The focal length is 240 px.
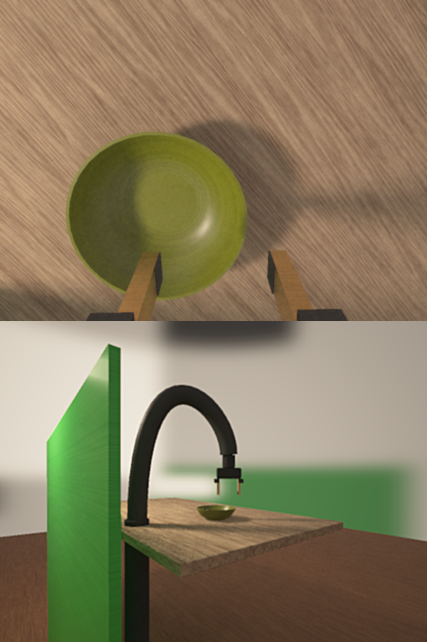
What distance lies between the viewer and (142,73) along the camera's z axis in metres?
0.241

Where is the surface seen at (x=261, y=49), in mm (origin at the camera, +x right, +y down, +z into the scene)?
(50, -115, 237)

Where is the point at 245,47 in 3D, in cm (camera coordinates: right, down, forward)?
(3.2, -11.6, 23.6)

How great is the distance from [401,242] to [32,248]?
0.437m

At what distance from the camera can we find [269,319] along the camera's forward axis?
0.314 metres

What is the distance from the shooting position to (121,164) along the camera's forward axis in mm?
244

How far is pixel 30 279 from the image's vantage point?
0.295 meters

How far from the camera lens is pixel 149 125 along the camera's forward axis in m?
0.254

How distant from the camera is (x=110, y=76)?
9.48 inches

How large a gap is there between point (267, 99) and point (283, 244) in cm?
17.1

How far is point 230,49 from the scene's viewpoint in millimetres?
237

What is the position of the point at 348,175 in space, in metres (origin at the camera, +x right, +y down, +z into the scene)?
(0.153, 0.016, 0.271)

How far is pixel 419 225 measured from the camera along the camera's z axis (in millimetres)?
287

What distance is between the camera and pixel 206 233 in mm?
271
